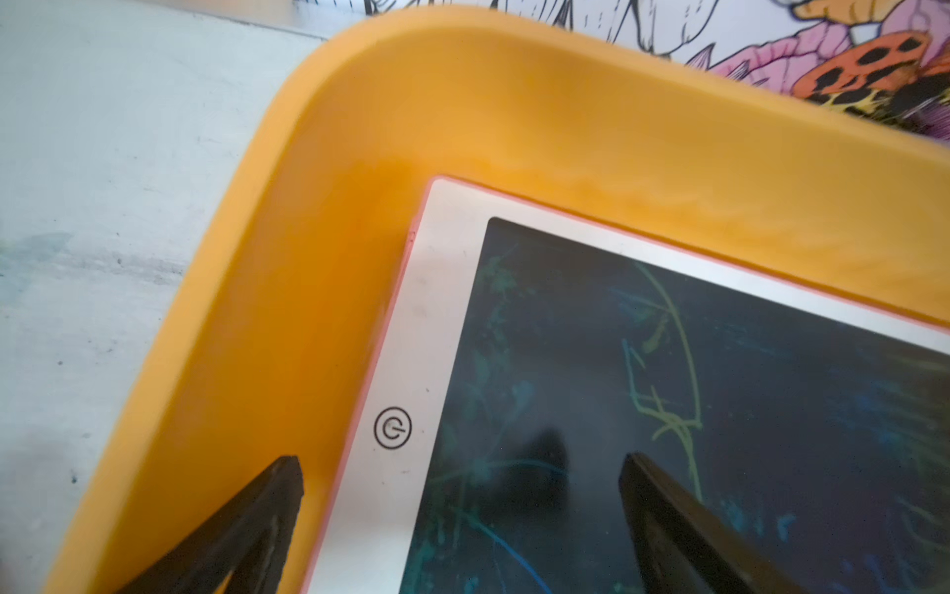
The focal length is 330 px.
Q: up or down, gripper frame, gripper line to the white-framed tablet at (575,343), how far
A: Up by 1.1 cm
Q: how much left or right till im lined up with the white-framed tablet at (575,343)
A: Right by 4.3 cm
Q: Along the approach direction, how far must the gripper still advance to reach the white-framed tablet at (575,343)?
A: 4.5 cm
